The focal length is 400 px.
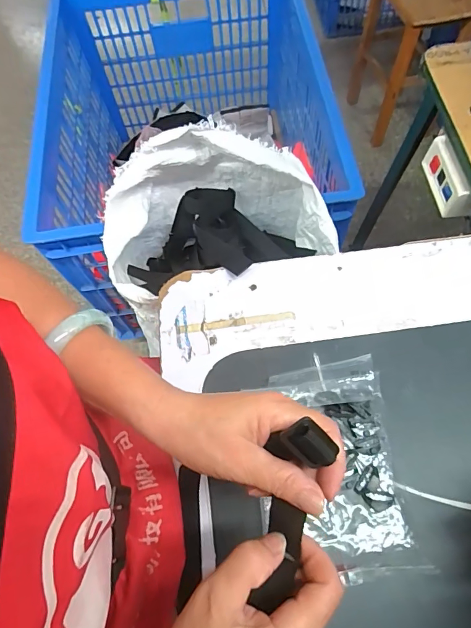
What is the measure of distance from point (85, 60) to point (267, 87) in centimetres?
55.0

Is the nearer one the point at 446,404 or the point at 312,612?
the point at 312,612

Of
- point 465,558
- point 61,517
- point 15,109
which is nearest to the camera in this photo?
point 61,517

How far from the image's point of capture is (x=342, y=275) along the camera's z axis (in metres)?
0.47

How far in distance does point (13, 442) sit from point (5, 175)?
5.104 feet

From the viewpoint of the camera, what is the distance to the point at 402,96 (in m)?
1.58

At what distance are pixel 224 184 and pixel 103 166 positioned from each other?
2.137ft

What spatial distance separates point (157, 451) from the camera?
338 mm

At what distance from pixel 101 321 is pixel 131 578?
195 millimetres

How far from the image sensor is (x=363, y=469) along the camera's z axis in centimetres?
37.3

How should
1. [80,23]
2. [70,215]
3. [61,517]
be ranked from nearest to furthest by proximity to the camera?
1. [61,517]
2. [70,215]
3. [80,23]

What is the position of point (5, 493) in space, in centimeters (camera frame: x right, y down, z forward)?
(-9.9, 7.8, 17.2)

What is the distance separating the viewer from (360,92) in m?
1.52

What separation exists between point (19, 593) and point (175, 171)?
58.5cm

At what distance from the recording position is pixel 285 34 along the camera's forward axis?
1189mm

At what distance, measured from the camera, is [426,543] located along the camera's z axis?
33.9cm

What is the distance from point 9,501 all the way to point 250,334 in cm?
29.9

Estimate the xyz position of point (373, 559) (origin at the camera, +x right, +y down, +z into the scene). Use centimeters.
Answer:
(11.9, 21.1, 33.2)

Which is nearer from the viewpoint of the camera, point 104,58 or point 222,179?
point 222,179

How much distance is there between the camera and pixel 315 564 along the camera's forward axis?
0.765 ft

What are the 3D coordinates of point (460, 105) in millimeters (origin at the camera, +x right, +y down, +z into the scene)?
(316, -291, 565)

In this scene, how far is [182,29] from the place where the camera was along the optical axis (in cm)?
114.2

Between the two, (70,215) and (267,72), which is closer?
(70,215)
